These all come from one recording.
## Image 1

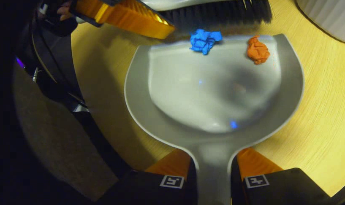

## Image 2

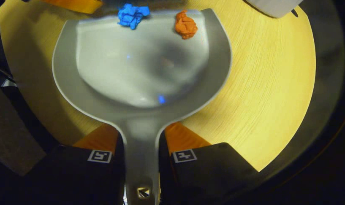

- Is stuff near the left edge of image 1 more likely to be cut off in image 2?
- yes
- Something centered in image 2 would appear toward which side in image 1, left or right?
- right
